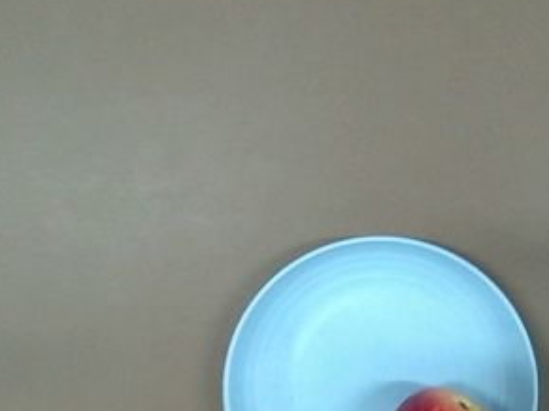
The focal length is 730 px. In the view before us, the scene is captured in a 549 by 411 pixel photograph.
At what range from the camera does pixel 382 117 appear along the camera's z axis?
1.584 feet

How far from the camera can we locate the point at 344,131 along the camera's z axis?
486mm

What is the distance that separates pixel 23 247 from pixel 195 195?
0.125m

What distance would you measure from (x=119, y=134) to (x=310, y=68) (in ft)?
0.442

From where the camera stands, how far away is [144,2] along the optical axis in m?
0.506

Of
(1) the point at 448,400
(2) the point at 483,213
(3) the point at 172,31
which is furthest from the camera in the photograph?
(3) the point at 172,31

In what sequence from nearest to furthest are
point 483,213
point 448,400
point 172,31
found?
point 448,400 → point 483,213 → point 172,31

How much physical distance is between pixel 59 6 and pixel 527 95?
12.38 inches

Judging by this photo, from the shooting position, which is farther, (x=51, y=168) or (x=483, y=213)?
(x=51, y=168)

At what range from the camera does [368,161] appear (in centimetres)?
48.3

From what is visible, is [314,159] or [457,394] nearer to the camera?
[457,394]

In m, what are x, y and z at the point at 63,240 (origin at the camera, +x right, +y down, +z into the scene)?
(-0.143, 0.025, 0.508)

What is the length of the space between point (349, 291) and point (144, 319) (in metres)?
0.142

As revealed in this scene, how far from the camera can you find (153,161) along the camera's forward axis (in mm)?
501

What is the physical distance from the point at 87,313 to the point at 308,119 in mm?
199

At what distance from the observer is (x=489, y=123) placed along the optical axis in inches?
18.65

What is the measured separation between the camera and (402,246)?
46.0 cm

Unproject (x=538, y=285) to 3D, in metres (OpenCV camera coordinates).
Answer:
(0.173, 0.052, 0.466)

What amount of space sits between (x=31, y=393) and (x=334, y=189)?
0.253 m

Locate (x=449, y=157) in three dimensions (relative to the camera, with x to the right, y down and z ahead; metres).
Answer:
(0.115, -0.031, 0.476)

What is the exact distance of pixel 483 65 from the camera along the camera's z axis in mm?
476

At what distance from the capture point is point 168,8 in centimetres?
50.3
